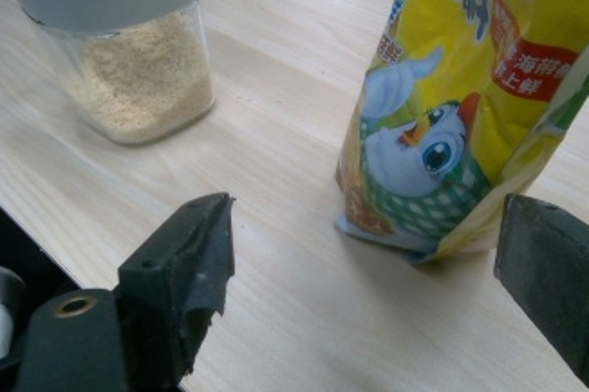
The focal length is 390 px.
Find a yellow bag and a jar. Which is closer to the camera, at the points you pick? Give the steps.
Yellow bag: pixel (499, 40), depth ≈ 9.5 cm
Jar: pixel (116, 20), depth ≈ 17.0 cm
Comparison: 9.5 < 17.0
Closer to the camera: yellow bag
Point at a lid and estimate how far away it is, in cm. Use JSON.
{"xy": [93, 4], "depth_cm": 16.1}
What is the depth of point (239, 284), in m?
0.168
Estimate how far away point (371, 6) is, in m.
0.357
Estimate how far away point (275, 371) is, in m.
0.145
